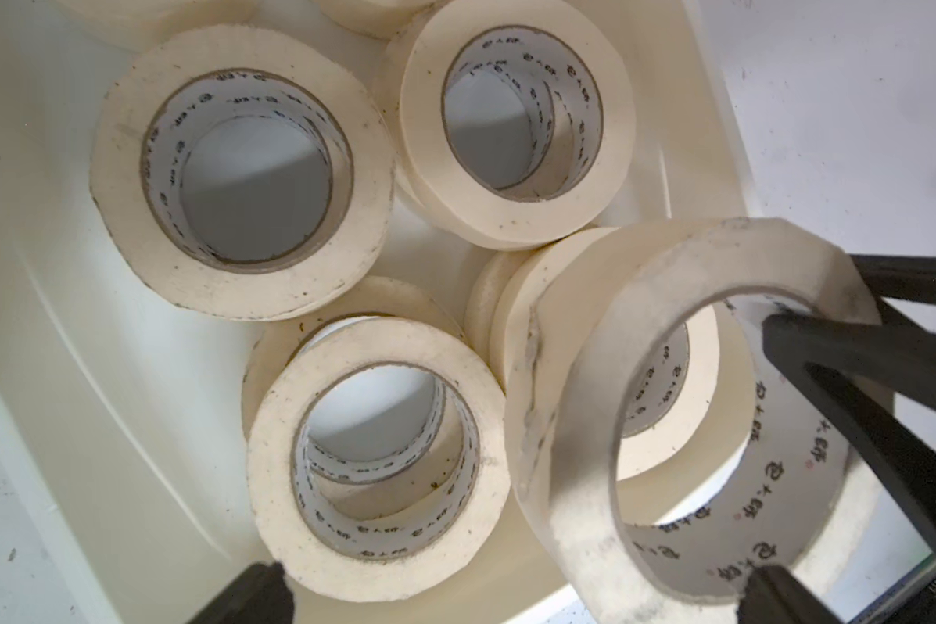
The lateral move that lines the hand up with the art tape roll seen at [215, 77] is 0.124 m to the left.
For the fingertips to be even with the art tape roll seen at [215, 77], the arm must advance 0.168 m.
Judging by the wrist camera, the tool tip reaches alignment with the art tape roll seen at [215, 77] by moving up.
